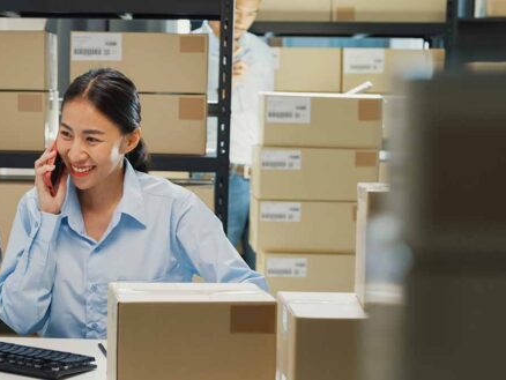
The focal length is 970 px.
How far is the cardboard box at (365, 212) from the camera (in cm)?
132.2
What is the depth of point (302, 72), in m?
3.535
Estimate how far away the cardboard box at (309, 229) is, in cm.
309.0
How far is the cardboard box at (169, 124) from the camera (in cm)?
261.7
